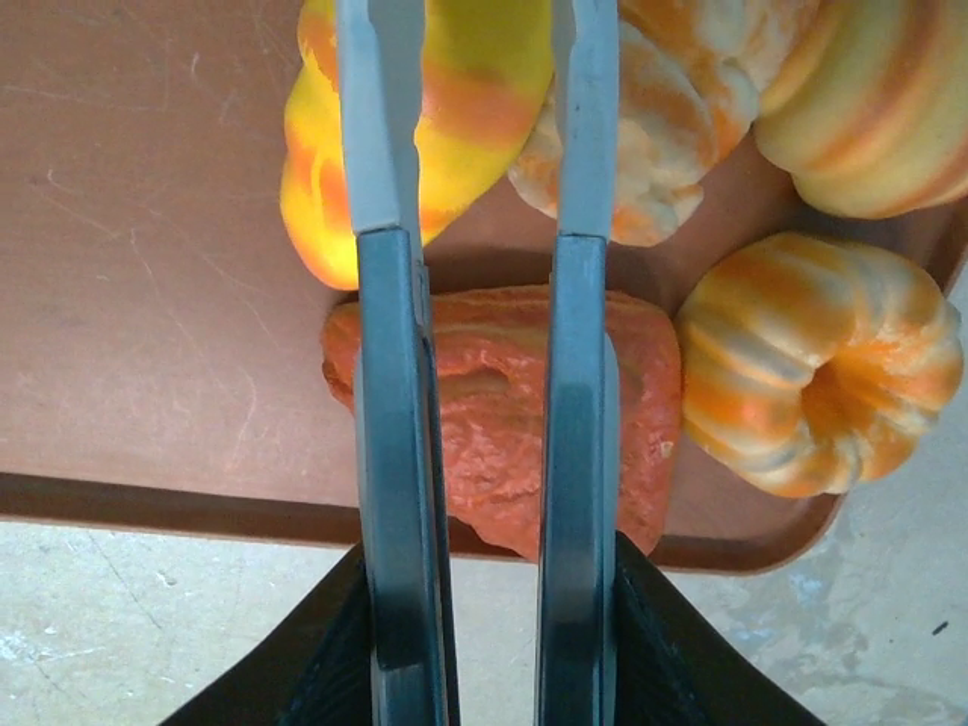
Prompt: What's the remaining forward stroke to the tray @ x=167, y=404 in inches? Digits only.
Response: 3.7

Prompt: Does reaching the tray @ x=167, y=404 mean moving the hand left or right?
Response: left

